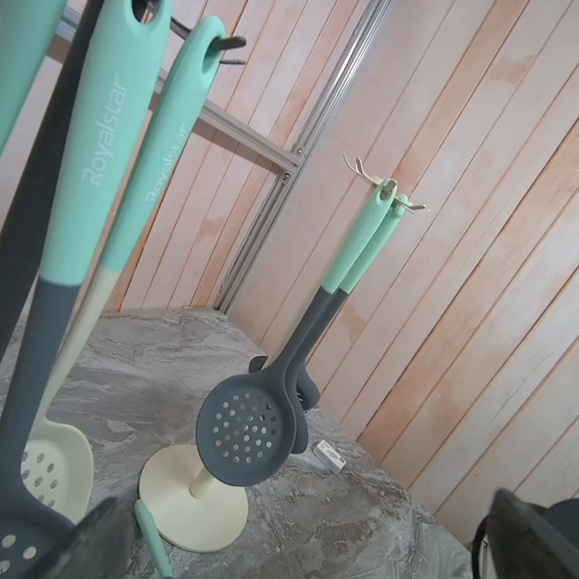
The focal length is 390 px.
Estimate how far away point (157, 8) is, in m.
0.129
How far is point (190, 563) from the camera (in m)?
0.400
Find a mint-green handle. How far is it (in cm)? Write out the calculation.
Position in the image: (194, 67)
Opposite edges: (112, 270), (215, 17)
Span in pixels = sqrt((215 - 112)^2 + (270 - 17)^2) = 273 px
Actual span: about 10.9 cm
Depth = focal length * actual span / span in pixels = 390 * 10.9 / 273 = 15.6 cm
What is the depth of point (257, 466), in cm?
39.8
